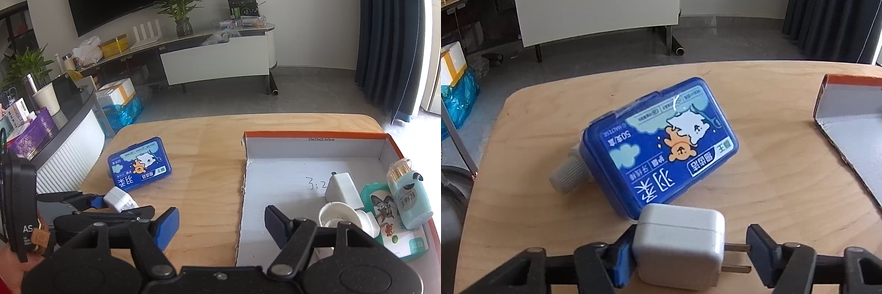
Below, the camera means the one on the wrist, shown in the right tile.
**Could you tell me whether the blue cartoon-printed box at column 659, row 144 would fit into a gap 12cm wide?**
Yes

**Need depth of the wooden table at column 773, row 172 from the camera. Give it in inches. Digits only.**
8.0

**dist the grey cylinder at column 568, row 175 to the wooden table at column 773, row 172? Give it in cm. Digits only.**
14.0

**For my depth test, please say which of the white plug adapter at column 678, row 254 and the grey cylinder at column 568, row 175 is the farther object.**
grey cylinder

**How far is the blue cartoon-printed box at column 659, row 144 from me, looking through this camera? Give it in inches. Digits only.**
6.1

